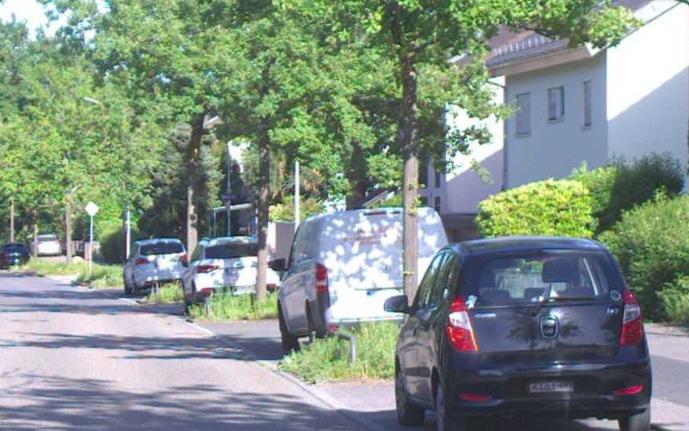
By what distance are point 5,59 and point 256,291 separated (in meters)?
15.6

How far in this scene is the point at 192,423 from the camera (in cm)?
2231

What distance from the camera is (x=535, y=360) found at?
774 inches

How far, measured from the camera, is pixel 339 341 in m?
31.4

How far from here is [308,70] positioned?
4920cm

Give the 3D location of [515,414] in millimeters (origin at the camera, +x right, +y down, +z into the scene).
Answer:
(1259, 1454, 19879)

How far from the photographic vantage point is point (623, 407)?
19845mm

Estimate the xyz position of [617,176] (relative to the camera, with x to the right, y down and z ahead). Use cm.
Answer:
(599, -85, 5956)

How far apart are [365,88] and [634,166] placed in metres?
11.8

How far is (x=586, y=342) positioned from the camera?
19749 millimetres

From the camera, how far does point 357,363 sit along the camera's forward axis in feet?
95.8

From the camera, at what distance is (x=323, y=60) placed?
48990 millimetres

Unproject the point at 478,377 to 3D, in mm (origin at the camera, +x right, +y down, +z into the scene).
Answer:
(988, 1183, 19820)

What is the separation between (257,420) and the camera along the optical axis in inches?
908
